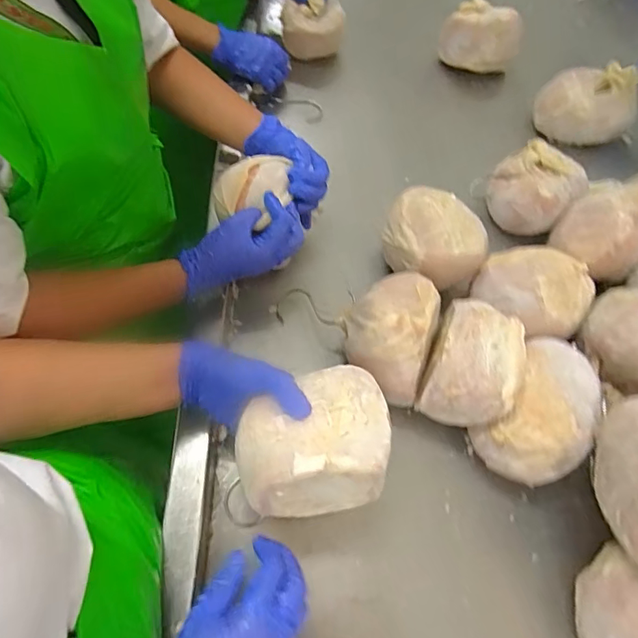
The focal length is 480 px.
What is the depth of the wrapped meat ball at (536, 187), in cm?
68.4
